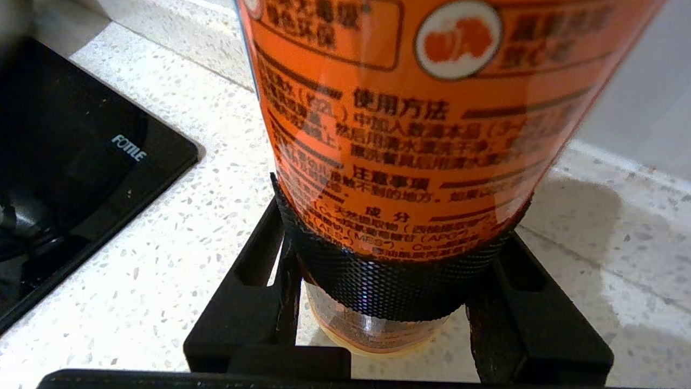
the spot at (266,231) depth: 4.0 inches
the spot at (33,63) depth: 10.6 inches
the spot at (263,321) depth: 3.0 inches
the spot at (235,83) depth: 9.4 inches
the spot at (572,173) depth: 5.9 inches
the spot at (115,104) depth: 9.3 inches
